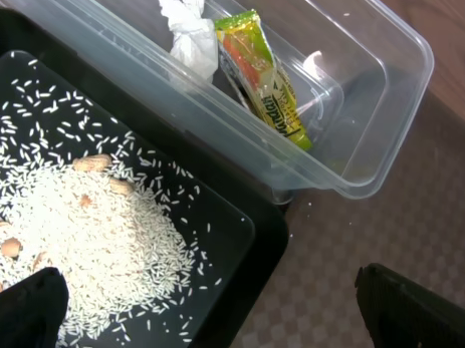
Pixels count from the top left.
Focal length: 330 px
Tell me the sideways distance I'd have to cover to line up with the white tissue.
1.1 centimeters left
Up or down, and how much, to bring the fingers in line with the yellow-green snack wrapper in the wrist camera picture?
2.3 centimeters up
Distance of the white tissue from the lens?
Approx. 25.1 centimeters
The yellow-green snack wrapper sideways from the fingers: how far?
4.4 centimeters right
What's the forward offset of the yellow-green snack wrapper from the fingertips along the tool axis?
Approx. 21.4 centimeters
